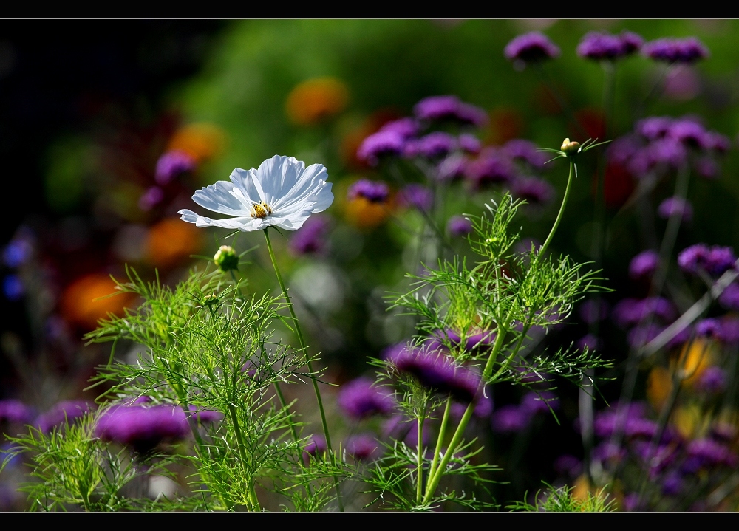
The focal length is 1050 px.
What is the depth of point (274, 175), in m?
0.443
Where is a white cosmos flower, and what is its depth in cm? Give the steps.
Location: (265, 196)
Opposite edges: (178, 213), (330, 183)
Size in pixels = √((330 − 178)² + (213 − 183)²) = 155 px
Real size ≈ 6.5 cm
Depth = focal length × real size / size in pixels = 1050 × 6.5 / 155 = 44.0 cm
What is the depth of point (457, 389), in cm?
45.4
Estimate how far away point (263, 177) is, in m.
0.443
